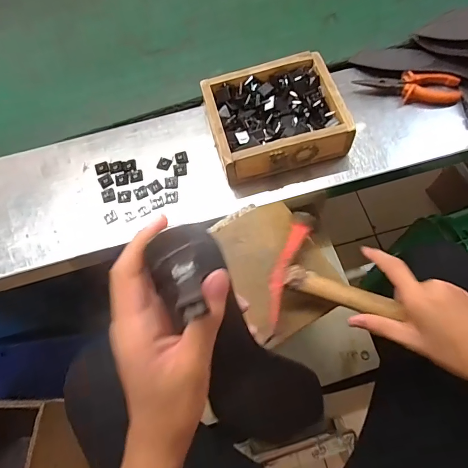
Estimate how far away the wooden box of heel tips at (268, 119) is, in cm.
54.3
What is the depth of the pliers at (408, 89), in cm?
56.3
